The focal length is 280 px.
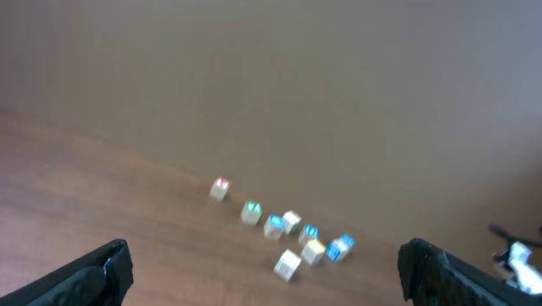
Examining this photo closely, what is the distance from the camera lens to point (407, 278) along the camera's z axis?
0.311 feet

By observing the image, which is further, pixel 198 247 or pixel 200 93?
pixel 200 93

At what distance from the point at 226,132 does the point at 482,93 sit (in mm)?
571

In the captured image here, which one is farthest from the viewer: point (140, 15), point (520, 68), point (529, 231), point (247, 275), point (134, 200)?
point (529, 231)

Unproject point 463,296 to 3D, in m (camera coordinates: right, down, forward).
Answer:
(0.047, 0.035, 0.068)

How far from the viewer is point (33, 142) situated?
20.10 inches

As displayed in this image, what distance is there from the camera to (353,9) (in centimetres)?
54.0

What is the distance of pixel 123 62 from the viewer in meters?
0.56

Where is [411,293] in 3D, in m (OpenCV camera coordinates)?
(0.046, 0.046, 0.091)

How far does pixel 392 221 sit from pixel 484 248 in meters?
0.30

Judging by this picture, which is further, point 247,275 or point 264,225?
point 264,225

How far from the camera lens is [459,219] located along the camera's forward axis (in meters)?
0.75

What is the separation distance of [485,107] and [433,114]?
11.7 cm

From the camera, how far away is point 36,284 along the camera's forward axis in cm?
6.3

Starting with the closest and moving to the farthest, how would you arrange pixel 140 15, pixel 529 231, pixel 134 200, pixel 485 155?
pixel 134 200 < pixel 140 15 < pixel 485 155 < pixel 529 231

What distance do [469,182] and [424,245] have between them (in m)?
0.77

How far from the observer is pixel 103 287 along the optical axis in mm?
79

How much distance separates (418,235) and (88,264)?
0.85m

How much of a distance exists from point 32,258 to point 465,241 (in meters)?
0.95

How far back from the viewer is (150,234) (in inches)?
16.98

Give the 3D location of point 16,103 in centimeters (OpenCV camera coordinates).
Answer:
(-52.4, -10.2, 57.5)

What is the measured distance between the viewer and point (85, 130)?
1.984 ft
